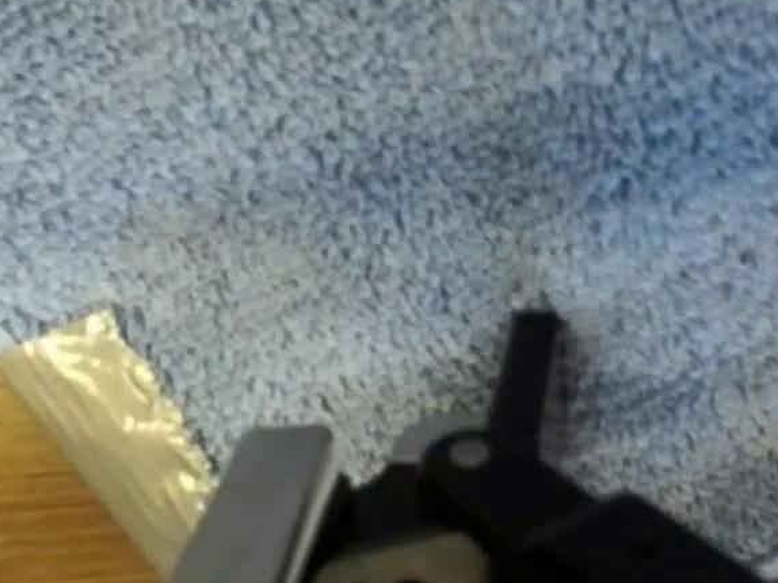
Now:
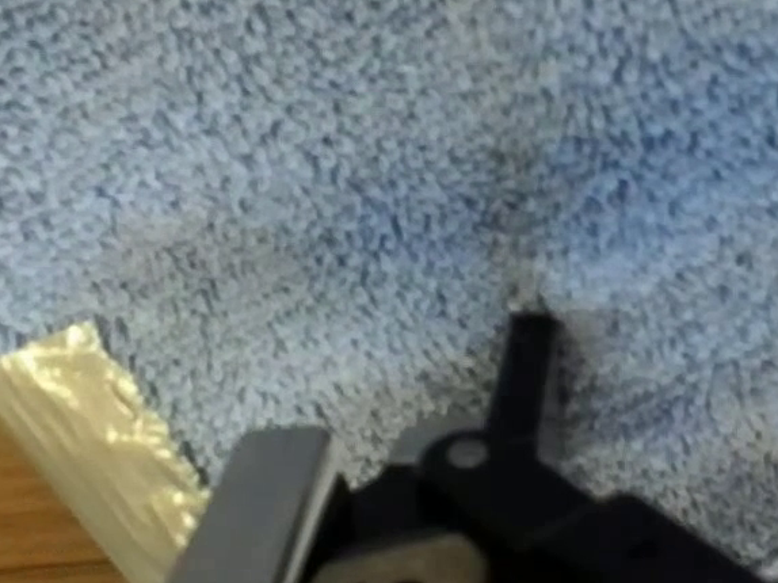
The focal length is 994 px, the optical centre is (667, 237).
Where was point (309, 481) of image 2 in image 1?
on the gripper
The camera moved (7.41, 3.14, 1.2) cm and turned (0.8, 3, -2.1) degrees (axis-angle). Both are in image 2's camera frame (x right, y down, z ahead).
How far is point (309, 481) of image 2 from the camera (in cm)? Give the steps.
In image 1: it moves with the camera, so can't triangulate
Depth ≈ 10.6 cm
